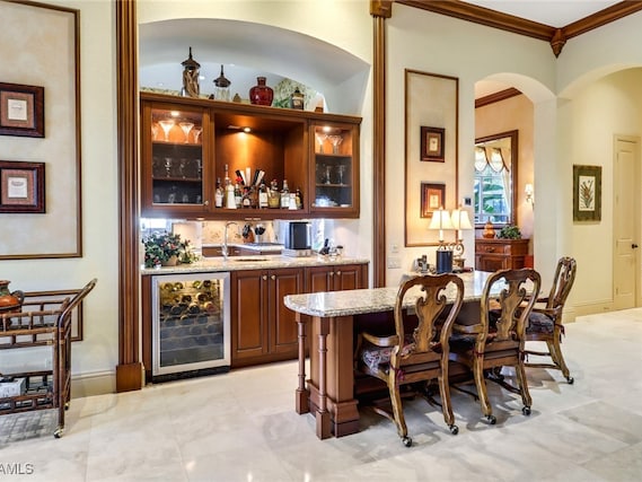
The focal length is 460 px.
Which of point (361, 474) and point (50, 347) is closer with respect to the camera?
point (361, 474)

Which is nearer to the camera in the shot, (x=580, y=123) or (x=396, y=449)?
(x=396, y=449)

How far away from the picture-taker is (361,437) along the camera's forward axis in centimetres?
281

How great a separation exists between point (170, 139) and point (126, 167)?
61cm

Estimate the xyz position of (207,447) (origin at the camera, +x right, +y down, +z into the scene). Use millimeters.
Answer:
(-673, 1219, 2690)

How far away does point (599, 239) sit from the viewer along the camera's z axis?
6.45 metres

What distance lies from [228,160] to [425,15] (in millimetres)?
2623

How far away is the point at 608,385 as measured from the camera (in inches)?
145

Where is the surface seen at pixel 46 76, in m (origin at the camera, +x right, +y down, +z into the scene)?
(-2.03, -1.22, 3.37)

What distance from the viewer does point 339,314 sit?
2630 mm

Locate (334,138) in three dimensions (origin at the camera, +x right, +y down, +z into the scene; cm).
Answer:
(14, -108, 482)

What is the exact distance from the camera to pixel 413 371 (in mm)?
2802

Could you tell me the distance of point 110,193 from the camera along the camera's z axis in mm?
3544

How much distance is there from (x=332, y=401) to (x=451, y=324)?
888mm

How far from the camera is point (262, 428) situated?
294 cm

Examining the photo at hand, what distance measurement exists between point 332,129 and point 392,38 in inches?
43.8

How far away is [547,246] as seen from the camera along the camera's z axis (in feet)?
19.7

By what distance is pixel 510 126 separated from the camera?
7.58 metres

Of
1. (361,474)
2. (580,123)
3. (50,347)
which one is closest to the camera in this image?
(361,474)

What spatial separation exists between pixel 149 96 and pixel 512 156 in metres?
5.88

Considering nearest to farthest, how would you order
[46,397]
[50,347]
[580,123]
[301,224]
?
[46,397]
[50,347]
[301,224]
[580,123]

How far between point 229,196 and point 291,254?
0.96m

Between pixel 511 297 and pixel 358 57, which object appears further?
pixel 358 57
